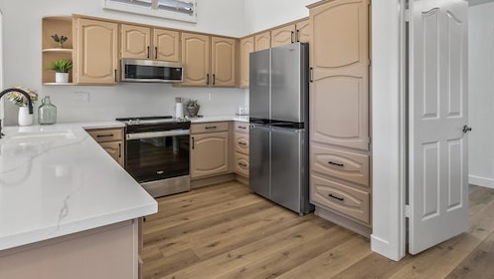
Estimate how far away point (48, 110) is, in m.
3.199
